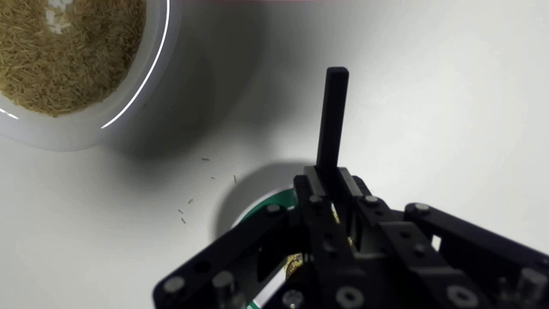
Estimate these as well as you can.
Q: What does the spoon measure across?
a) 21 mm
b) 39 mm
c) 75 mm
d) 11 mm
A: d
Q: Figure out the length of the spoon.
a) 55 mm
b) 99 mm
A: a
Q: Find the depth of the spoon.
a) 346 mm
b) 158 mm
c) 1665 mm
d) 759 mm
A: b
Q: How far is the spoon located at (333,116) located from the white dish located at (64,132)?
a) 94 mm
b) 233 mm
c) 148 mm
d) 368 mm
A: b
